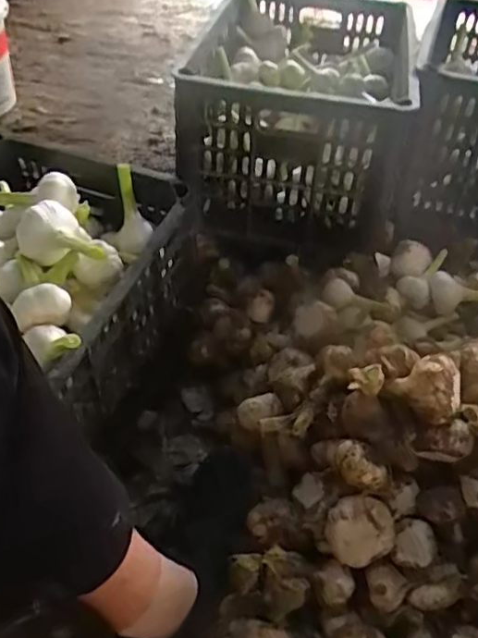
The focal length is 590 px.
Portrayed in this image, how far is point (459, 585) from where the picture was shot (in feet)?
1.801

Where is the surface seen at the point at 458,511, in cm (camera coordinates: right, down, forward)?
(21.2, 18.6, 56.6)

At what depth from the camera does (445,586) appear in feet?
1.803

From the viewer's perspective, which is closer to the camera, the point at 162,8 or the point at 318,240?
the point at 318,240

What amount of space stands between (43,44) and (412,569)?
4.452 ft

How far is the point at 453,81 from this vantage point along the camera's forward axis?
2.523ft

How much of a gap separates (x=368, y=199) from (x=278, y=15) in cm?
48.3

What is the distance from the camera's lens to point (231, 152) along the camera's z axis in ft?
2.632

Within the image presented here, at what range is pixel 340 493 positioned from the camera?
1.893ft

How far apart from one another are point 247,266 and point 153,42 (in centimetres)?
94.3

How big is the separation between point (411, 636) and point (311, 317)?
36.3cm

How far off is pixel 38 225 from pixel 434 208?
587 mm

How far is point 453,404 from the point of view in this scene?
0.528 m

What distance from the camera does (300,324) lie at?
748mm

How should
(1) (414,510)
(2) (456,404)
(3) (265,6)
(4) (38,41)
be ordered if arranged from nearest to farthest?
(2) (456,404), (1) (414,510), (3) (265,6), (4) (38,41)

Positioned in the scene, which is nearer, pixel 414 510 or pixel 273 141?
pixel 414 510

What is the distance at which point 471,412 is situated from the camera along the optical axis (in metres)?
0.510

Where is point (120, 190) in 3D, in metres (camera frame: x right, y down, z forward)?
(-0.147, -0.159, 0.749)

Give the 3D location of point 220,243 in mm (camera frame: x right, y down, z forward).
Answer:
(-28, -115, 908)

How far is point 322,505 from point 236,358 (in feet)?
0.885

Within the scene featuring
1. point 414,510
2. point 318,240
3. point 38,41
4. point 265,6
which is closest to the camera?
point 414,510

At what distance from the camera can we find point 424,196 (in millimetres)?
897

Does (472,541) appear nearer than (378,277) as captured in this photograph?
Yes
